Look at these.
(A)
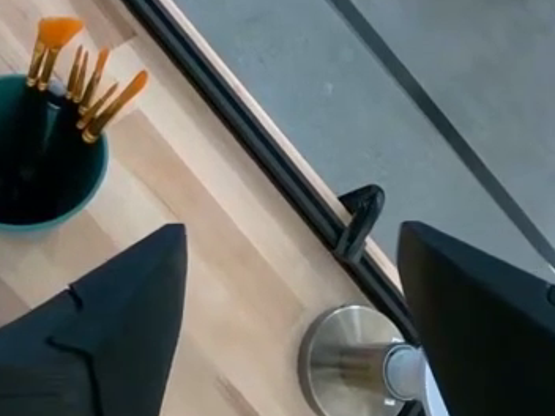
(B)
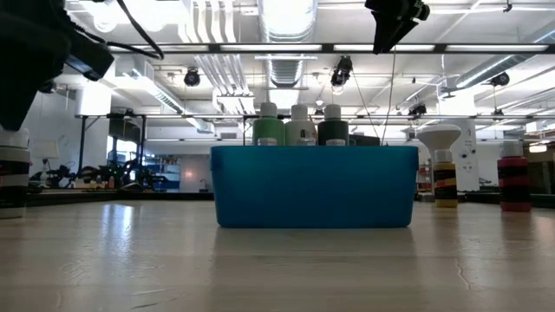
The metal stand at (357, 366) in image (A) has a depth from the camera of 39.8 centimetres.
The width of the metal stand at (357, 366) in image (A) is 9.9 centimetres.
